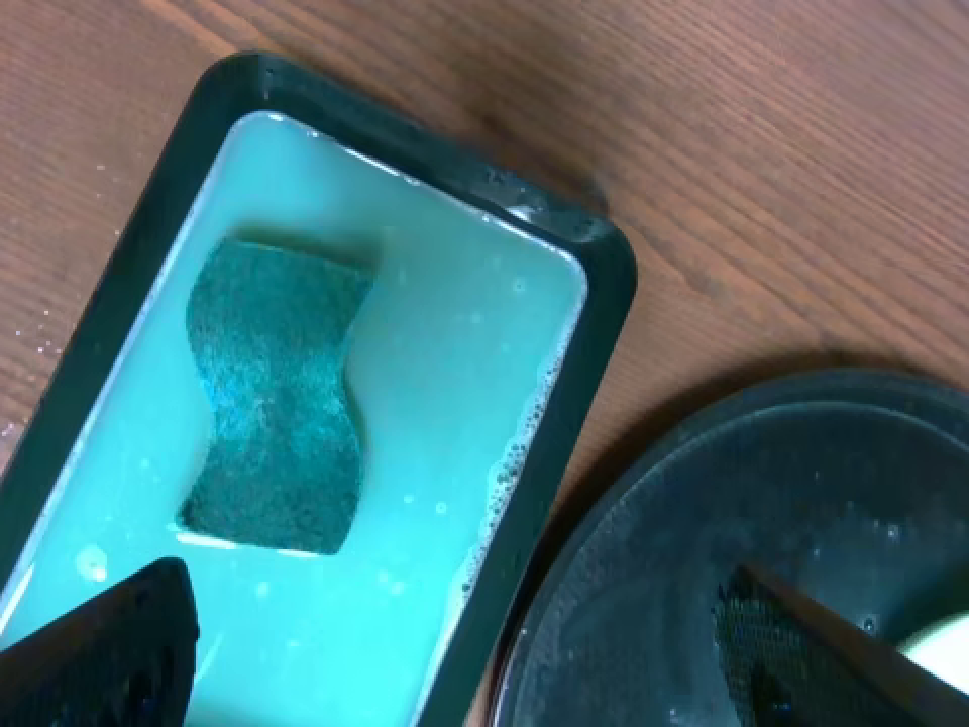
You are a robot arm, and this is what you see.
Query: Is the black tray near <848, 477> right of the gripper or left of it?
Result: right
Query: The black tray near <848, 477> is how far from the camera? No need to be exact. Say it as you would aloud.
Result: thirty-three centimetres
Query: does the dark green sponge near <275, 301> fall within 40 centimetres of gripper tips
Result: yes
